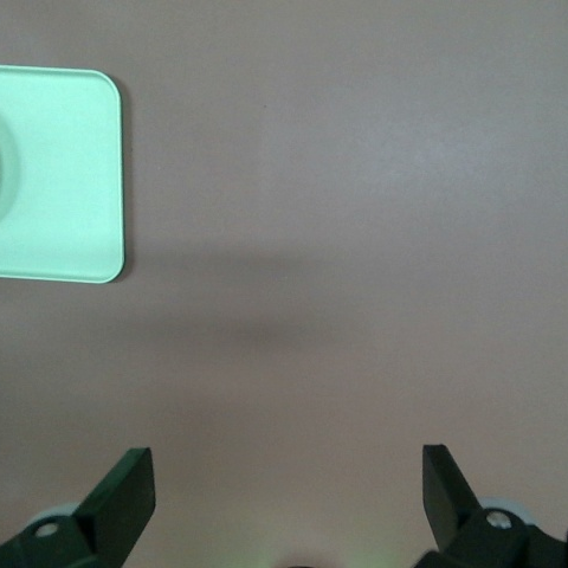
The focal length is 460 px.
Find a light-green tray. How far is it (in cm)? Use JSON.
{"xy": [51, 219], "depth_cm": 60.0}
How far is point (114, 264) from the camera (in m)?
0.61
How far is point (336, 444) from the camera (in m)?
0.65
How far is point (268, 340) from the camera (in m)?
0.62
